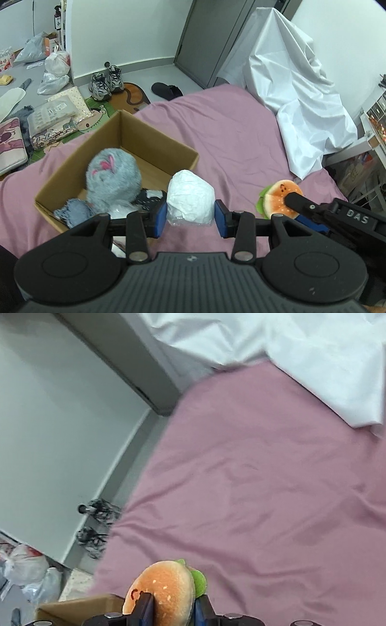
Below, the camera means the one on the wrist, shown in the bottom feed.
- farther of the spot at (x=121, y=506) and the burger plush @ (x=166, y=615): The spot at (x=121, y=506).
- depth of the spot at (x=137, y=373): 154 centimeters.
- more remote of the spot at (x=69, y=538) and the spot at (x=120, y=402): The spot at (x=120, y=402).
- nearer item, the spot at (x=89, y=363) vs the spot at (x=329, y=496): The spot at (x=329, y=496).
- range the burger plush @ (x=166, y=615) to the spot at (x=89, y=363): 154 centimeters.
